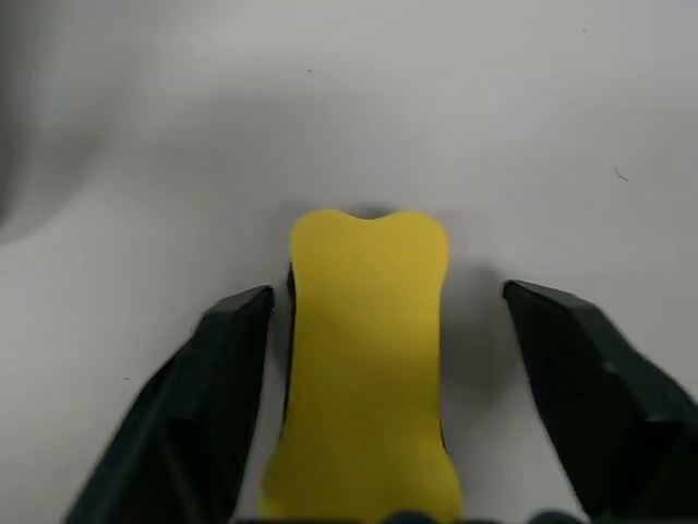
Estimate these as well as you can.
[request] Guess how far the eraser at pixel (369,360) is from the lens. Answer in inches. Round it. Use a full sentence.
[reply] Along the camera's viewing axis, the eraser at pixel (369,360) is 3 inches out.
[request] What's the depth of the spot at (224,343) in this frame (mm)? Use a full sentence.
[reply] The spot at (224,343) appears at a camera distance of 70 millimetres.
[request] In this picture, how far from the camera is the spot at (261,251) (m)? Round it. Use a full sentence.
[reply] From where the picture was taken, the spot at (261,251) is about 0.11 metres away.
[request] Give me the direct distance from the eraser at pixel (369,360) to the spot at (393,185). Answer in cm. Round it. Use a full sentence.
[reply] Taking depth into account, the eraser at pixel (369,360) and the spot at (393,185) are 5 centimetres apart.
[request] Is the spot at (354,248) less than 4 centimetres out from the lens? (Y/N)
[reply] N
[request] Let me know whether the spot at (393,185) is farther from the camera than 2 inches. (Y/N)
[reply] Y
